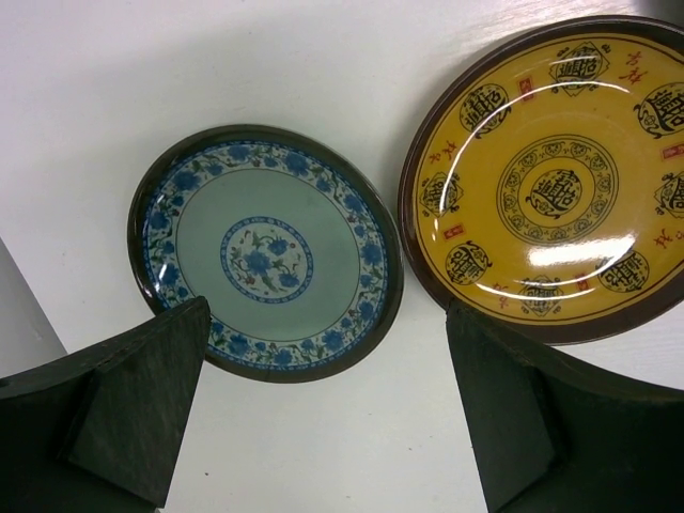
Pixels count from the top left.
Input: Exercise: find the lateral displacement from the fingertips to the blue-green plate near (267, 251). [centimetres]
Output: left by 3.6 centimetres
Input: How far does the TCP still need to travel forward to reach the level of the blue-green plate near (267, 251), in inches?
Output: 2.8 inches
